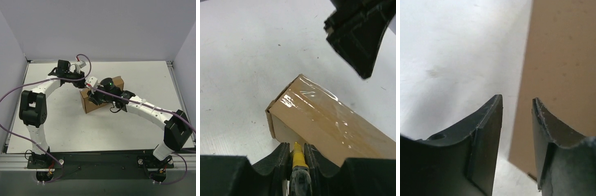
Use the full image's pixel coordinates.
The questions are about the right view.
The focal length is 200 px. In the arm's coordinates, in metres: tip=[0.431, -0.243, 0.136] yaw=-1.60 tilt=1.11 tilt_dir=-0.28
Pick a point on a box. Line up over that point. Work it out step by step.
Box: at (574, 56)
Going straight down, the gripper lands at: (479, 105)
Offset right in the image ~ 0.061 m
Offset up in the image ~ 0.044 m
Image right, in the arm's axes = (cos(yaw), sin(yaw)) = (cos(-1.60), sin(-1.60)) = (-0.029, -1.000)
Image up, in the arm's axes = (-sin(yaw), cos(yaw)) = (1.000, -0.029)
Move = offset right * image right + offset up * image up = 0.061 * (-0.029, -1.000) + 0.044 * (1.000, -0.029) = (0.042, -0.062) m
Goal = tip + move = (0.431, -0.243) + (0.042, -0.062) = (0.473, -0.305) m
Distance to move = sqrt(0.042**2 + (-0.062)**2) = 0.075 m
Lined up before moving (within 0.02 m)? 0.075 >= 0.02, so no
